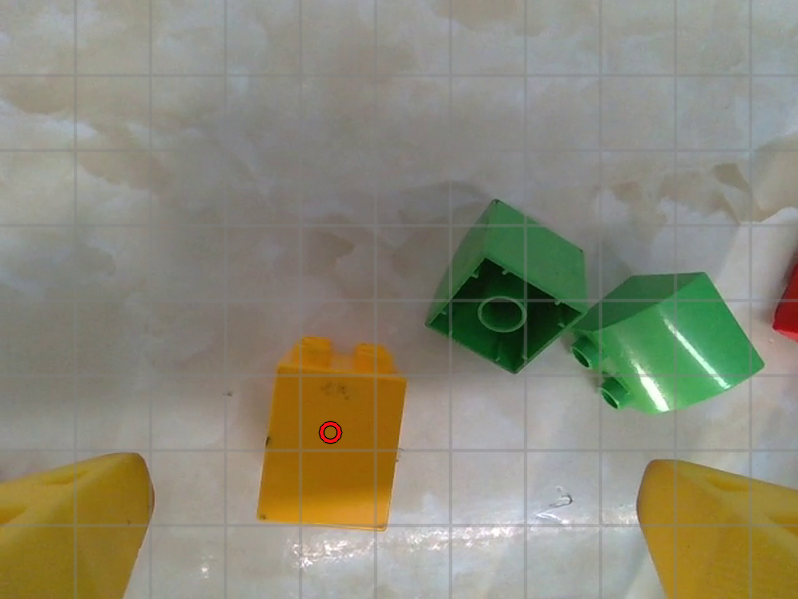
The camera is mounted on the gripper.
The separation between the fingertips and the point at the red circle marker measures 0.028 meters.
